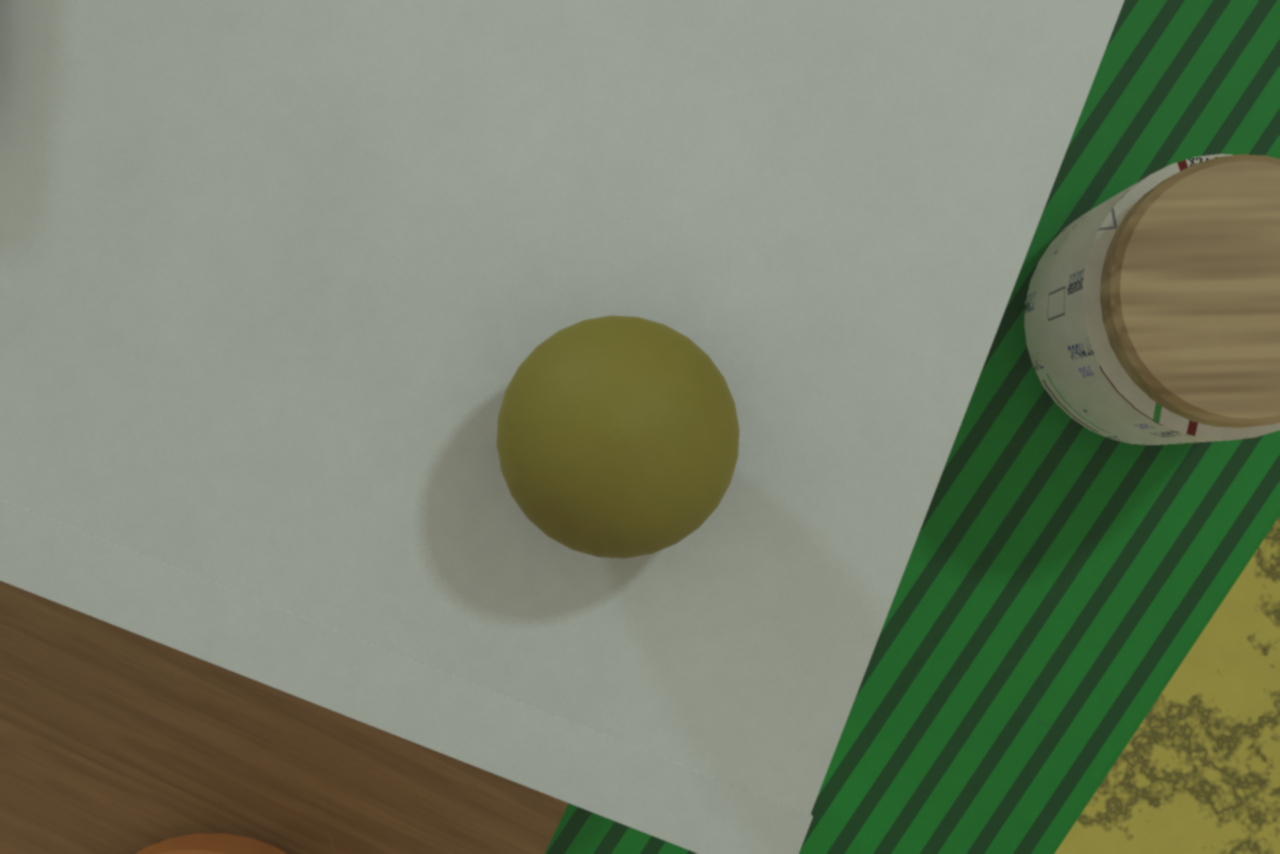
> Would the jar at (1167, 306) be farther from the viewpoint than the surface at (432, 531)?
yes
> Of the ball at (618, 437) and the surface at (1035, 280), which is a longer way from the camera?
The surface at (1035, 280) is the farther one.
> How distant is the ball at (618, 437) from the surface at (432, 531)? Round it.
Straight line: 5 cm.
